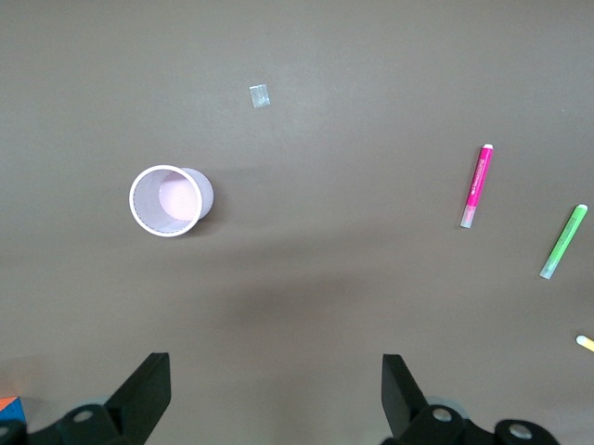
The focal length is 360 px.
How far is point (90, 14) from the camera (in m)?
0.490
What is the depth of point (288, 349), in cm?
59.7
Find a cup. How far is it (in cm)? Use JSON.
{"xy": [172, 197], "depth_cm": 53.6}
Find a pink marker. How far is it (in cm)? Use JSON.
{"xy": [485, 155], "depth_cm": 54.5}
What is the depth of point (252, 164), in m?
0.539
